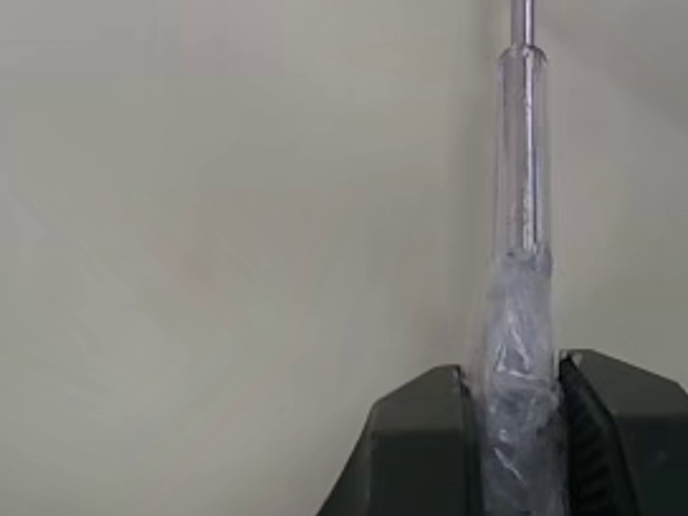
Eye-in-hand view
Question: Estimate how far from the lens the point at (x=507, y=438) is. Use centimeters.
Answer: Somewhere near 9.1 centimeters.

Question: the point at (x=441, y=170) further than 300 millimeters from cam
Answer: No

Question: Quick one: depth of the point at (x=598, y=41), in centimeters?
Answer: Approximately 12.4 centimeters.

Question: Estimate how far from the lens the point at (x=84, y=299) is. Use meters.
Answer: 0.116 meters from the camera.

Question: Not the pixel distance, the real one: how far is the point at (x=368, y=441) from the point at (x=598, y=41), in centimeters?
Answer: I get 7.0 centimeters.

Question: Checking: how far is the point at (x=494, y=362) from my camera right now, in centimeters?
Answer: Depth: 10.2 centimeters.

